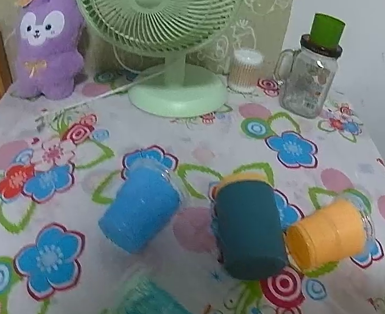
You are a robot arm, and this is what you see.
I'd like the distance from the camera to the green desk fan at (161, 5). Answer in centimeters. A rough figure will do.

37 cm

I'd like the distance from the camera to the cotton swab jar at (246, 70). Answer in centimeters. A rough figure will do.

58 cm

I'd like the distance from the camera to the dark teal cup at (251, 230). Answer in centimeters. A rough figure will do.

31 cm

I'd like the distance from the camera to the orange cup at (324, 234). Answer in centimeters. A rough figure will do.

31 cm

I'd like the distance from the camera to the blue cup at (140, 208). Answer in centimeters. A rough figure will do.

32 cm

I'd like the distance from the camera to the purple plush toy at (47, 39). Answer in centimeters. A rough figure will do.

51 cm

